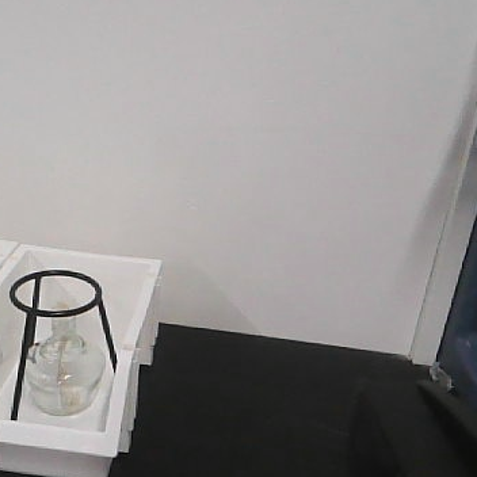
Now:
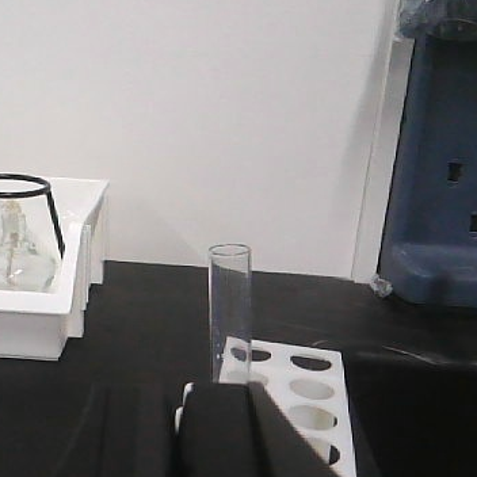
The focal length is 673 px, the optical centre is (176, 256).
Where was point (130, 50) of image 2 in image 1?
[189, 123]
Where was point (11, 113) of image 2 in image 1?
[64, 178]
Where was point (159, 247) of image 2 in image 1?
[211, 313]
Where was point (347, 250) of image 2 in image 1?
[408, 325]
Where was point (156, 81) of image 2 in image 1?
[214, 155]
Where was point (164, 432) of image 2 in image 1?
on the gripper
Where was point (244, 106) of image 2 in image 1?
[307, 183]
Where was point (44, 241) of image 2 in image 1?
[94, 341]
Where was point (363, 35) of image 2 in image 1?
[443, 117]
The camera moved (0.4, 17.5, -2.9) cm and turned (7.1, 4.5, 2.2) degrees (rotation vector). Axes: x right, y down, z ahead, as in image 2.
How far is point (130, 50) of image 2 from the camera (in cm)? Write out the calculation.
Same point in image 1: (189, 123)
Lens distortion: small
Corrected for the turn = (189, 123) rotated by (-7.1, -4.5, -2.2) degrees = (133, 208)
Shift in y = 208 - 50 = 158 px
Pixels from centre = 208 - 256 = -48 px
Depth = (focal length * move down - pixels from centre * move ahead) / shift = (673 * 17.5 - (-48) * (-2.9)) / 158 = (11777.5 - 139.2) / 158 = 11638.3 / 158 = 73.7 cm
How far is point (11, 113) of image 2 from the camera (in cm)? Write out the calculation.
Same point in image 1: (64, 178)
Lens distortion: small
Corrected for the turn = (64, 178) rotated by (-7.1, -4.5, -2.2) degrees = (8, 267)
Shift in y = 267 - 113 = 154 px
Pixels from centre = 267 - 256 = 11 px
Depth = (focal length * move down - pixels from centre * move ahead) / shift = (673 * 17.5 - 11 * (-2.9)) / 154 = (11777.5 - (-31.9)) / 154 = 11809.4 / 154 = 76.7 cm
